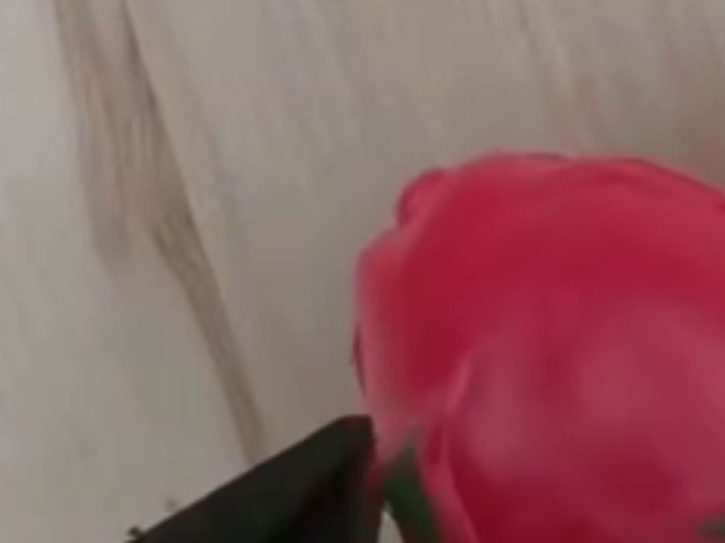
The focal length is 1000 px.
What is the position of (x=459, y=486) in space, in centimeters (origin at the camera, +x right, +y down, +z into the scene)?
(0.8, 1.6, 7.5)

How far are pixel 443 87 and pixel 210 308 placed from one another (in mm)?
41

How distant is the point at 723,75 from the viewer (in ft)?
0.344

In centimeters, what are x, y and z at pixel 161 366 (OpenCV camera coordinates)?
(-2.5, 1.2, 13.3)

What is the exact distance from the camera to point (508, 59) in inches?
4.45

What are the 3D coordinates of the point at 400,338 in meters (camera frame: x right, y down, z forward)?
(0.003, 0.005, 0.081)

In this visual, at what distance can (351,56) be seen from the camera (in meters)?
0.120

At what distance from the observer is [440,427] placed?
77mm

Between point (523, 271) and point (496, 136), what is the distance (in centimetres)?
4.2

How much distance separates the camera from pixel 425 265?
0.082m

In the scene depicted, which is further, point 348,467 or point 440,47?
point 440,47

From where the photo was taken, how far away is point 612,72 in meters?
0.109

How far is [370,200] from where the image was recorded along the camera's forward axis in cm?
12.1

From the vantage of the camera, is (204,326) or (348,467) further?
(204,326)

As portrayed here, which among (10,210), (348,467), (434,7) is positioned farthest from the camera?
(10,210)

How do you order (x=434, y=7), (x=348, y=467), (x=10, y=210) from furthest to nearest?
(x=10, y=210)
(x=434, y=7)
(x=348, y=467)

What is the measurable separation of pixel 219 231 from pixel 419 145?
28mm

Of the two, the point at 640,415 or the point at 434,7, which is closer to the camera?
the point at 640,415

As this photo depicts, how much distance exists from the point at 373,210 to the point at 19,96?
0.049m

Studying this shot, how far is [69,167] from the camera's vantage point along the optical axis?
0.441 ft

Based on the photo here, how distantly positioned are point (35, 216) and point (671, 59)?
0.083 meters

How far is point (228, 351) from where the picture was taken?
0.130 metres

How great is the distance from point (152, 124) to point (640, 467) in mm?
82
